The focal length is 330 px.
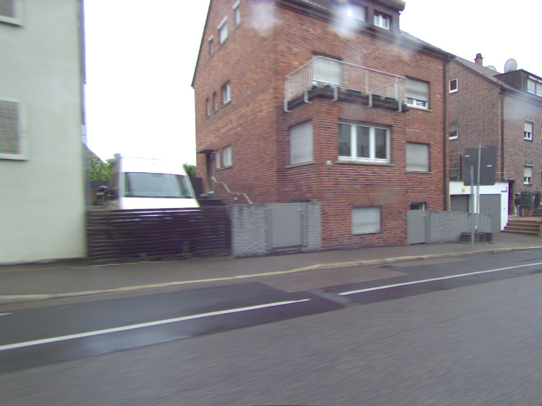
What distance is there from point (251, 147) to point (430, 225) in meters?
7.64

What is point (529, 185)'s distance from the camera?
867 inches

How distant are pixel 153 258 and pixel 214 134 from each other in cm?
1004

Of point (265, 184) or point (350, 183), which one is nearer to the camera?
point (350, 183)

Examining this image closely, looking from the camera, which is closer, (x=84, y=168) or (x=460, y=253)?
(x=84, y=168)

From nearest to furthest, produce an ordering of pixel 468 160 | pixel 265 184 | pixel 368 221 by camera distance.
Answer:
pixel 368 221
pixel 265 184
pixel 468 160

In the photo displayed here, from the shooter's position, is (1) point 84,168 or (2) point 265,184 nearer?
(1) point 84,168

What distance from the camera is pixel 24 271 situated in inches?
284

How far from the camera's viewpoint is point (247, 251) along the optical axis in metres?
8.98

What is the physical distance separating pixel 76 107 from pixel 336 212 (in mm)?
7359

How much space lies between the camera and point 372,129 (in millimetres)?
11514

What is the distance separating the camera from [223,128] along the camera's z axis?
16014 mm

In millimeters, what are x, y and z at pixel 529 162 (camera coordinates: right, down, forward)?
(17628, -2625, 21938)

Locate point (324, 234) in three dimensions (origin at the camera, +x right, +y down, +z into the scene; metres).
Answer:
(1.67, 0.94, 10.30)

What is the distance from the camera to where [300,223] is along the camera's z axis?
9.91 metres

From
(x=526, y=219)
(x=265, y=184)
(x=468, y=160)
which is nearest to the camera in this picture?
(x=265, y=184)

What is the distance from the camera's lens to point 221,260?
833 centimetres

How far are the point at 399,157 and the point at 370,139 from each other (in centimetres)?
144

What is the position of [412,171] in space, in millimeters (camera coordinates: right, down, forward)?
(6570, -1413, 15186)

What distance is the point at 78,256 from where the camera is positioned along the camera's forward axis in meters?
7.68

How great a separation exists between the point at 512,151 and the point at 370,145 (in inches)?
597

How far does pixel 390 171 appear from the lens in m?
11.7

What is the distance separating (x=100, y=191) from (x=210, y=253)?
1200cm
